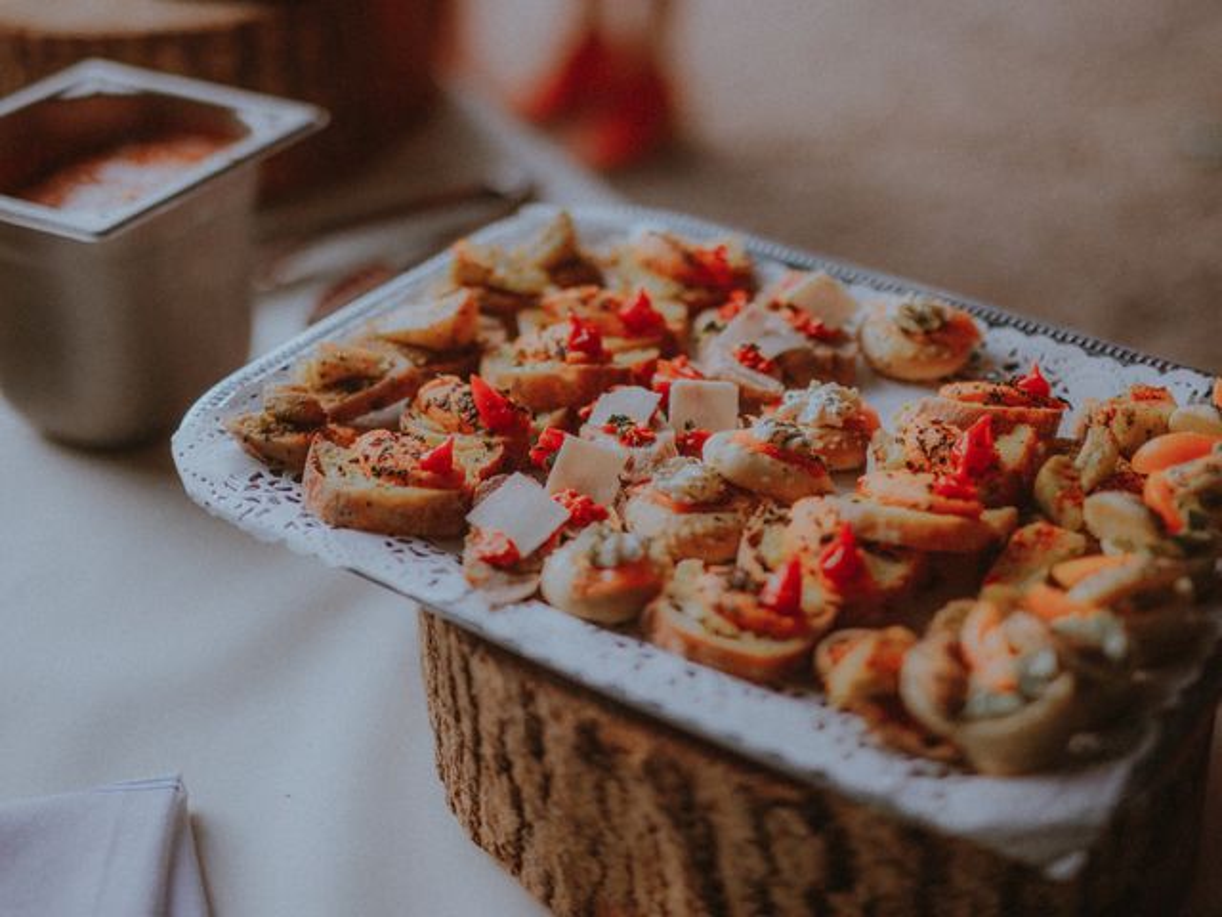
**Question:** am i right that point (123,392) is further from camera than the cheese shaving at pixel (520,512)
(Y/N)
**Answer:** Y

**Question:** am i right that point (900,384) is further from camera than the bread slice at pixel (919,526)
(Y/N)
**Answer:** Y

**Question:** Where along the depth axis is point (644,509), counting from the camera? No need to be exact.
**Answer:** 61 cm

**Question:** how far away is point (277,511) from the camera in this shot
No need to be exact.
**Answer:** 62 cm

**Question:** Please estimate how far the cheese shaving at pixel (520,512) lies from the bread slice at pixel (919,526). No need to be exact.
**Answer:** 12 cm

